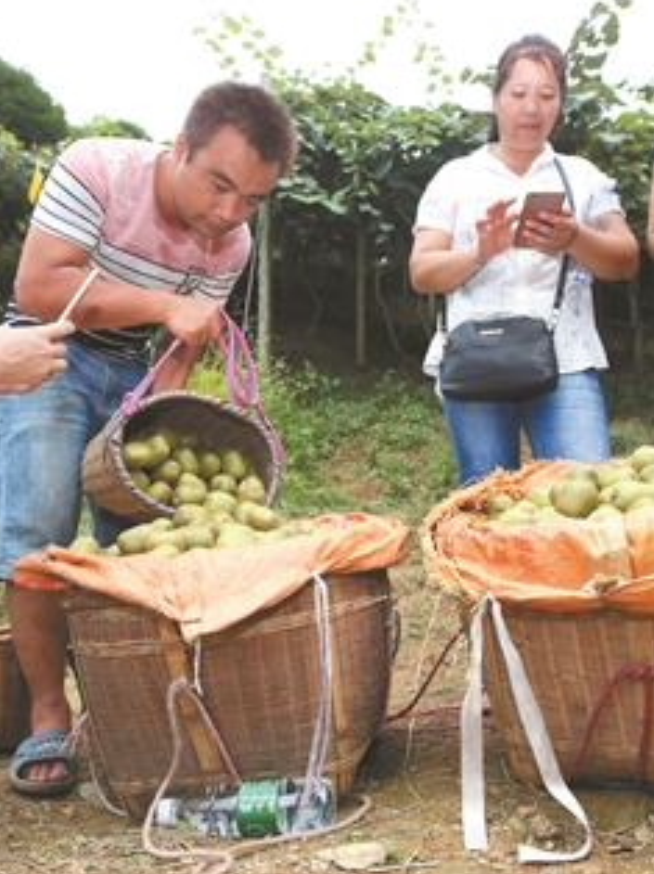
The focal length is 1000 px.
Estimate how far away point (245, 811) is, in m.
2.158
